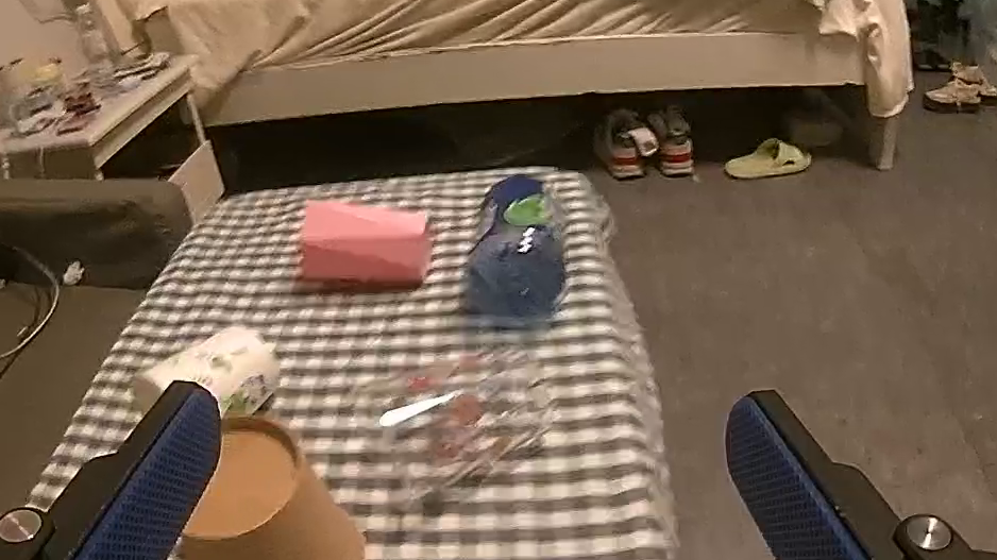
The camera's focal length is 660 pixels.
From this photo, how wide is the bottle near column 514, row 272?
=> 6.1 cm
What width must the gripper clear to close on the pink box near column 349, row 243?
=> 6.0 cm
What's the range from the camera to the bottle near column 514, row 272?
=> 44.0 cm
